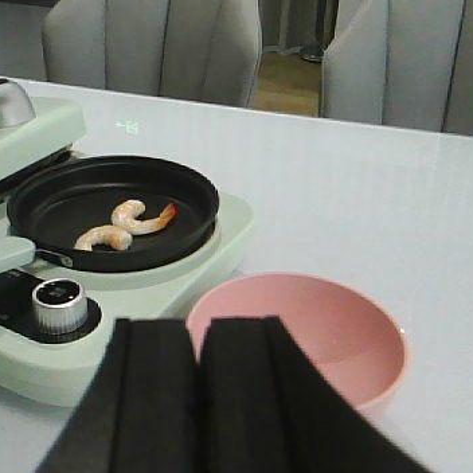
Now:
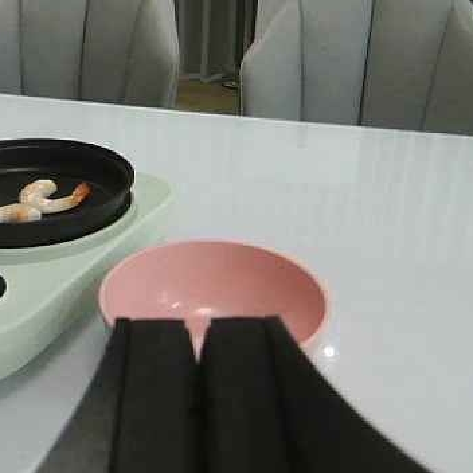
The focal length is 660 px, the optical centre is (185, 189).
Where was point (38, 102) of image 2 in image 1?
[123, 98]
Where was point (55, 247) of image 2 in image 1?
[146, 274]
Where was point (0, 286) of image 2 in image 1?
[97, 314]
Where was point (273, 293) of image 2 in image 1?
[351, 332]
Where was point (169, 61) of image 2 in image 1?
[251, 51]
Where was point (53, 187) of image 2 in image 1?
[141, 208]
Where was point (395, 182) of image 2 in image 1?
out of view
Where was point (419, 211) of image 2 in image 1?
out of view
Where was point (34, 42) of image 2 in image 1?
[118, 28]
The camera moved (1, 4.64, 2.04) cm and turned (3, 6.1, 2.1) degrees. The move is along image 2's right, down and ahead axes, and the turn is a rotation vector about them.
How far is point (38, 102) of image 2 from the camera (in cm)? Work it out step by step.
Match in image 1: (123, 98)
Lens distortion: small
Corrected for the turn = (123, 98) rotated by (-3, -6.1, -2.1) degrees = (49, 135)
Parallax in y = 135 − 102 = 33 px
Pixels from centre = 135 − 189 = -54 px
Depth = (focal length × move down − pixels from centre × move ahead) ÷ parallax = (660 × 4.64 − (-54) × 2.04) ÷ 33 = (3062.4 − (-110.16)) ÷ 33 = 3172.56 ÷ 33 = 96.1 cm
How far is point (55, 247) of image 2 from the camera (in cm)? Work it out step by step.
Match in image 1: (146, 274)
Lens distortion: small
Corrected for the turn = (146, 274) rotated by (-3, -6.1, -2.1) degrees = (78, 313)
Parallax in y = 313 − 247 = 66 px
Pixels from centre = 313 − 189 = 124 px
Depth = (focal length × move down − pixels from centre × move ahead) ÷ parallax = (660 × 4.64 − 124 × 2.04) ÷ 66 = (3062.4 − 252.96) ÷ 66 = 2809.44 ÷ 66 = 42.6 cm
